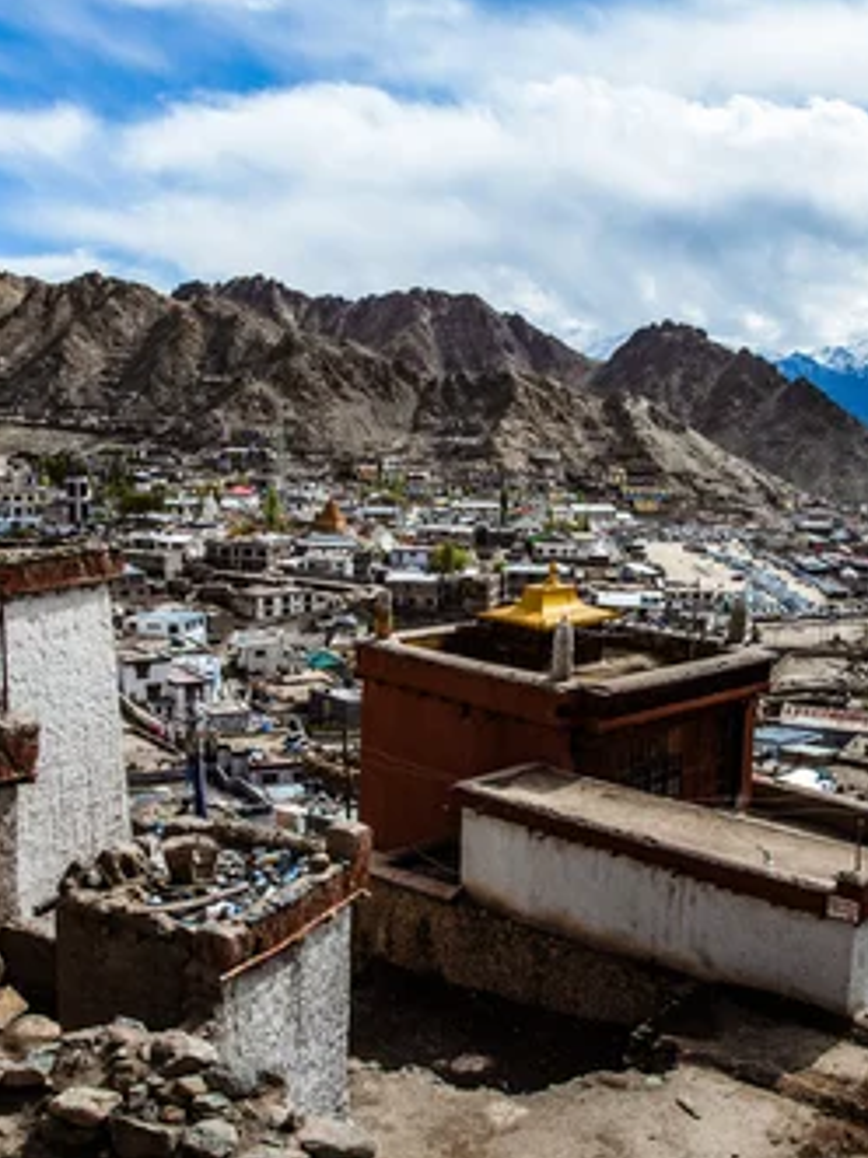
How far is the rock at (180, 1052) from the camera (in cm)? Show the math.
Edges: (151, 1054), (218, 1054)
Actual span ≈ 27.0 cm
Span in the image = 218 − 151 = 67 px
Focal length ≈ 1340 px
Distance = focal length × actual span / span in the image = 1340 × 27.0 / 67 = 540.0 cm
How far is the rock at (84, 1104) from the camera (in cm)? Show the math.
Edges: (48, 1099), (118, 1106)
Actual span ≈ 26.0 cm
Span in the image = √((118 − 48)² + (1106 − 1099)²) = 70 px
Distance = focal length × actual span / span in the image = 1340 × 26.0 / 70 = 497.7 cm
